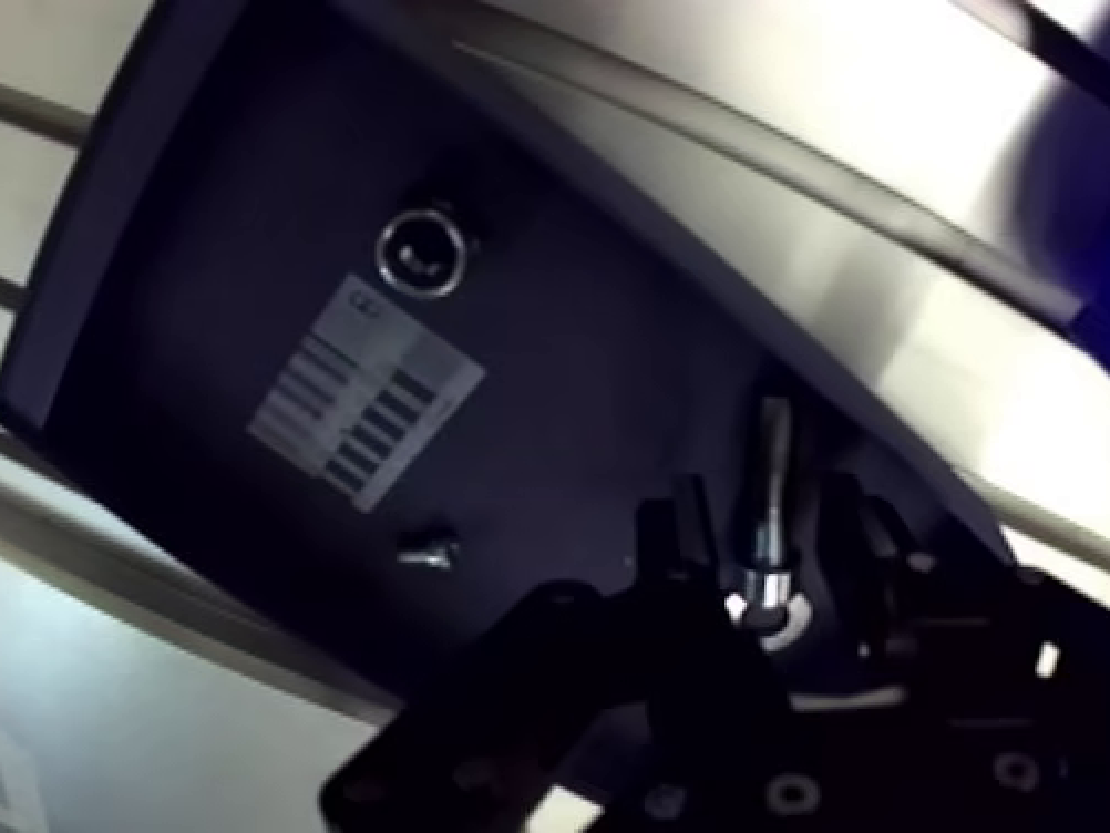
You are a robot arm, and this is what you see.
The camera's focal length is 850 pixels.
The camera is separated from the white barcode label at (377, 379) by eighteen centimetres.
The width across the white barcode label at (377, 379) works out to four centimetres.
